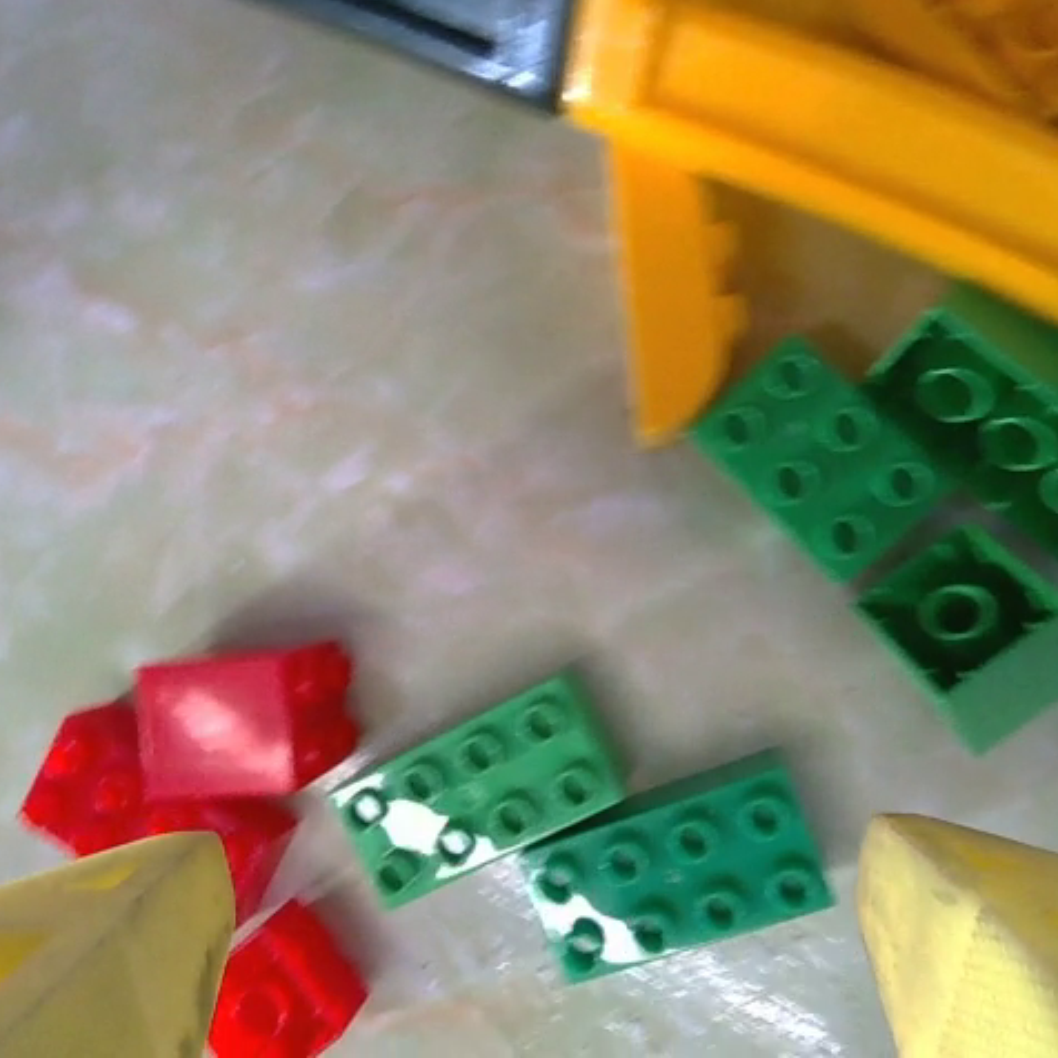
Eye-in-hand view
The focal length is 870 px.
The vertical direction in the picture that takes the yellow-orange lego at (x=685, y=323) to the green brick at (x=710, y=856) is down.
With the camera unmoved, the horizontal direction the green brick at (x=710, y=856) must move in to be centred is left.
